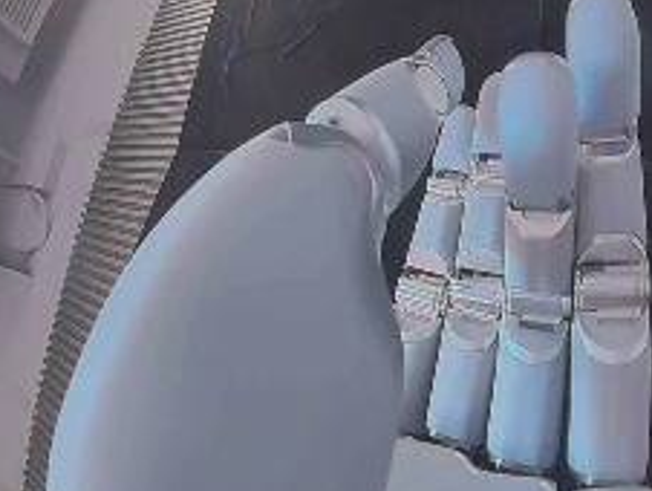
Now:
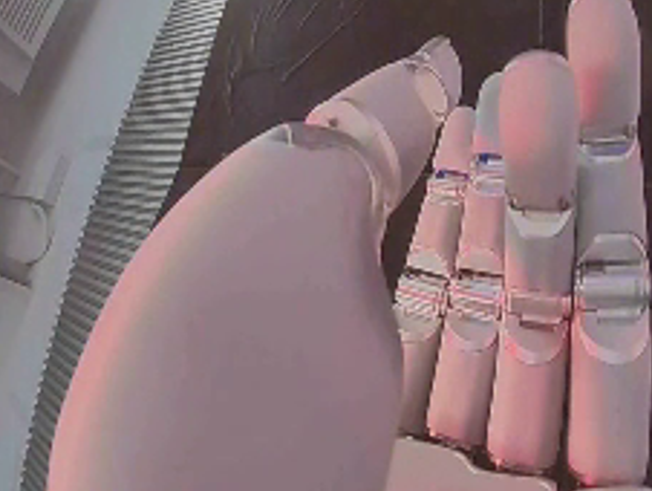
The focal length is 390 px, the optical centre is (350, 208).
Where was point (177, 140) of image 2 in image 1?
[174, 122]
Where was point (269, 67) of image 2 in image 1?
[266, 47]
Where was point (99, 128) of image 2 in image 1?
[97, 114]
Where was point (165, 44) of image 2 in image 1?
[162, 28]
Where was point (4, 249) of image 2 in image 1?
[4, 239]
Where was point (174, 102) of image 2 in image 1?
[171, 85]
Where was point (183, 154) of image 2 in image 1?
[180, 137]
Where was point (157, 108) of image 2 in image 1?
[154, 92]
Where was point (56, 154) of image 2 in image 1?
[54, 142]
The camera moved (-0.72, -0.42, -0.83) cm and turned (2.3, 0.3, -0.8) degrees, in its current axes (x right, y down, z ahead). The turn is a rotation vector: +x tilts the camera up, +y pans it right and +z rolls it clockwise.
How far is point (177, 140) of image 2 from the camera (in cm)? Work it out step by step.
In image 1: (174, 122)
Lens distortion: too large to triangulate
Depth ≈ 116.1 cm
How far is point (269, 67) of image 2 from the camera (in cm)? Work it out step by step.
In image 1: (266, 47)
Lens distortion: too large to triangulate
Depth ≈ 107.4 cm
